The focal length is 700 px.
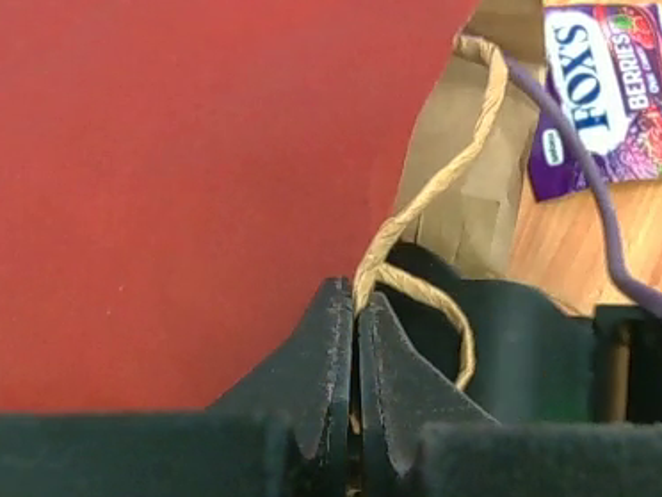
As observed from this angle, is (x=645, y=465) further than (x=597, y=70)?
No

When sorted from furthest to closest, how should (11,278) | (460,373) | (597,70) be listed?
(597,70) > (11,278) > (460,373)

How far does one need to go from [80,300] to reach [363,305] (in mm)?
114

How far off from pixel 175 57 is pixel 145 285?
0.264 ft

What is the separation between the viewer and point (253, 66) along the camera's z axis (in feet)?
0.74

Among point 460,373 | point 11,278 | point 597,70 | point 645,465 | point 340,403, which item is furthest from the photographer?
point 597,70

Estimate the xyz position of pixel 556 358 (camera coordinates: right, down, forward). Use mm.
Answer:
(58, 28, 177)

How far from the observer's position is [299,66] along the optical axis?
0.22 meters

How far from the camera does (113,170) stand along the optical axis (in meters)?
0.23

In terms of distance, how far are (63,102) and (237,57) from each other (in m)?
0.06

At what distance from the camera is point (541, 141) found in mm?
405

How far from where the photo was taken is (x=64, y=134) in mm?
235

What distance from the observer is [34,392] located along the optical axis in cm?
20.4

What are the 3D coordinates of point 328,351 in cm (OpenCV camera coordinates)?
(0.0, 1.5, 10.3)

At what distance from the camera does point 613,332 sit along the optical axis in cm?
22.0

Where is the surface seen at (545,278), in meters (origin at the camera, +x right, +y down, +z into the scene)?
(0.122, 0.017, 0.391)

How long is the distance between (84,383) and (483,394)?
11.3cm

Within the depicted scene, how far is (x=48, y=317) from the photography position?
0.21m

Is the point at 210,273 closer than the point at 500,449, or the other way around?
the point at 500,449

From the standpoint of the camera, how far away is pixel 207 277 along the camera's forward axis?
0.20 m

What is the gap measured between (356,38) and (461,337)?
107 millimetres

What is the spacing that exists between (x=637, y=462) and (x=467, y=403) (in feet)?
0.17
